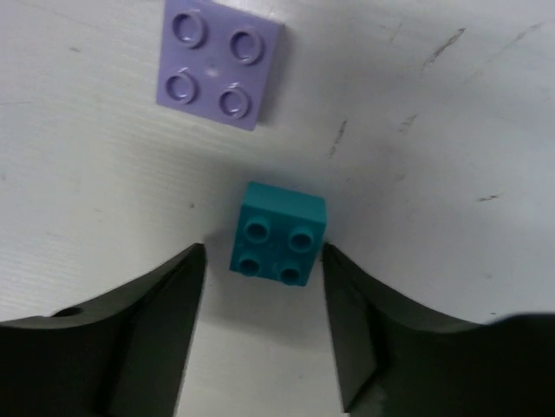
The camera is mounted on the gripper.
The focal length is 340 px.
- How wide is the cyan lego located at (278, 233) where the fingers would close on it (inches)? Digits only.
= 1.2
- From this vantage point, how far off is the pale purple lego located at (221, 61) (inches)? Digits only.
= 3.8
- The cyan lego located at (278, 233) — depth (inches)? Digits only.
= 4.8
